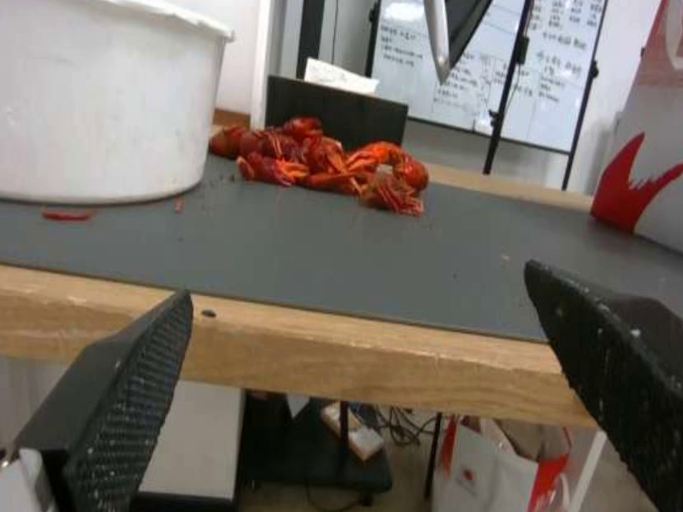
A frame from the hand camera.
In this image, is the surface at (450, 241) over 50cm away from the camera? Reply YES or NO. NO.
What depth does the camera see the surface at (268, 269) at in cm? 20.4cm.
Give me the range from the camera to the surface at (403, 372). (in cm) 16.8cm.
Is it the surface at (593, 83) or the surface at (475, 272) that's farther from the camera? The surface at (593, 83).
Which object lies further away from the lens, the surface at (260, 431) or the surface at (532, 98)? The surface at (532, 98).
Judging from the image, how far is the surface at (593, 83) from the surface at (532, 98) in cm? 45.7cm.
